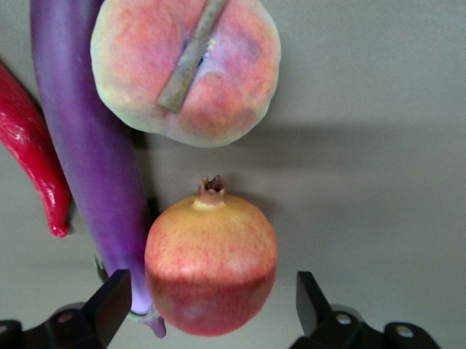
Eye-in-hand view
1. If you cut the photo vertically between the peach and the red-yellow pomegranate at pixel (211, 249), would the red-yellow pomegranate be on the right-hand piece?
yes
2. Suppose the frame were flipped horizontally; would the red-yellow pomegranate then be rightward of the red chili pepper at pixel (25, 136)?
no
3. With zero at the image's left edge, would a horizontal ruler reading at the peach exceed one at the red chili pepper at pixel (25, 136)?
yes
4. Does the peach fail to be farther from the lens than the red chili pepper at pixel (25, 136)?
yes
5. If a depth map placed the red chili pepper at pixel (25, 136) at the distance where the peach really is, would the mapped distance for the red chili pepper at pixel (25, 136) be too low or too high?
too low
